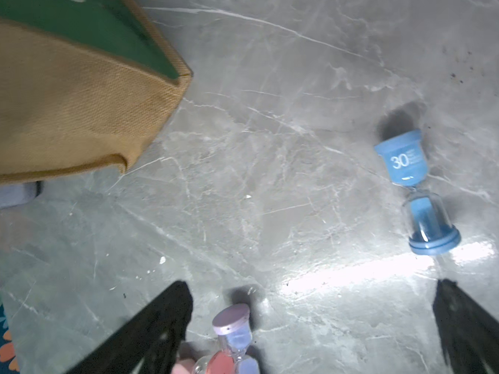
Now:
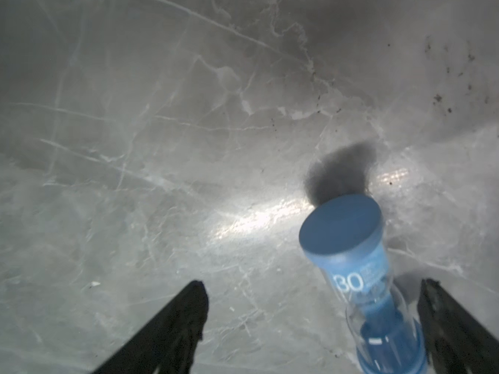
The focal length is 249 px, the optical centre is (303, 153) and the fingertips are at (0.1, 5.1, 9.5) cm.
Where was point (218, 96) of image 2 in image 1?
[335, 81]
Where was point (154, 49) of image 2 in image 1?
[309, 61]
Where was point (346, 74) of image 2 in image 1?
[400, 66]
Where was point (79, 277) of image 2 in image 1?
[241, 191]
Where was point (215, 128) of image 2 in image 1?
[331, 98]
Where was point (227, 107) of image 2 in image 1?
[338, 87]
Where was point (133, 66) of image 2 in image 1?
[298, 70]
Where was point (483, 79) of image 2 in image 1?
[479, 63]
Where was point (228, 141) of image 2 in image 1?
[337, 105]
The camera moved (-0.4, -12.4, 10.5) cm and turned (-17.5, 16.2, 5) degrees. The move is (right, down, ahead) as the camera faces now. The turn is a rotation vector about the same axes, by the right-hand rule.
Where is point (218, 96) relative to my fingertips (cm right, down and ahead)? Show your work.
In image 1: (335, 81)
Lens distortion: small, but non-square pixels can throw off triangulation
Estimated depth ≈ 13.4 cm
Right of the camera ≈ -4.6 cm
Down from the camera ≈ -2.9 cm
Offset = (right, down, depth) - fingertips = (-4.6, -2.9, 13.4) - (0.1, 5.1, 9.5) = (-4.7, -8.0, 3.9) cm
If I closed now, would that point be between the fingertips? no
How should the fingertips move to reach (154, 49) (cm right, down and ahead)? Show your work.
In image 1: (309, 61)
Lens distortion: small, but non-square pixels can throw off triangulation
Estimated depth ≈ 12.8 cm
Right of the camera ≈ -7.7 cm
Down from the camera ≈ -5.0 cm
Offset = (right, down, depth) - fingertips = (-7.7, -5.0, 12.8) - (0.1, 5.1, 9.5) = (-7.8, -10.1, 3.3) cm
If I closed now, would that point be between the fingertips? no
